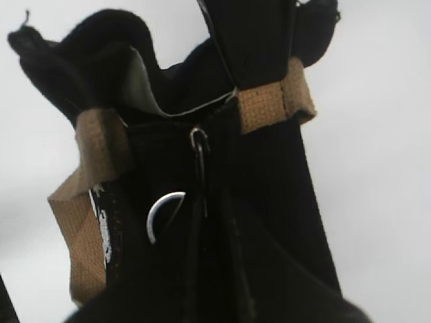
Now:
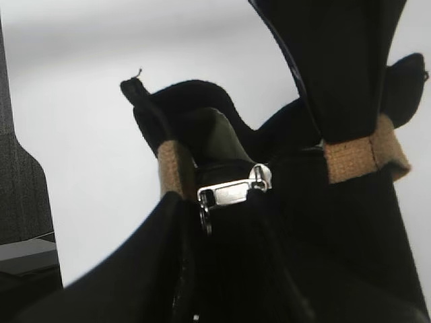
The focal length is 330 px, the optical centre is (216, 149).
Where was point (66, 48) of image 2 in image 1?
out of view
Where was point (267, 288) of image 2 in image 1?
on the gripper
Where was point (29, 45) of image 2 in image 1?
out of view
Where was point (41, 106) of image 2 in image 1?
out of view
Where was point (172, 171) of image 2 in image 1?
moved
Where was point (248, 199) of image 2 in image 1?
moved
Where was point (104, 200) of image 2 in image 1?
[5, 88]
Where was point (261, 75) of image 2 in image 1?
out of view
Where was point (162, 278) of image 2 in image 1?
on the gripper
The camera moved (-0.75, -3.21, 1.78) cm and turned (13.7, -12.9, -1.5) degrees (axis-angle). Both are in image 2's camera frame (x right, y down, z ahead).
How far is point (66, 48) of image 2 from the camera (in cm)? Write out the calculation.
Same point in image 1: out of view, so can't triangulate
Depth by eye ≈ 39.7 cm
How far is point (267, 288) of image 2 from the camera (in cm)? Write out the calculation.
Same point in image 1: it moves with the camera, so can't triangulate
Depth by eye ≈ 8.3 cm
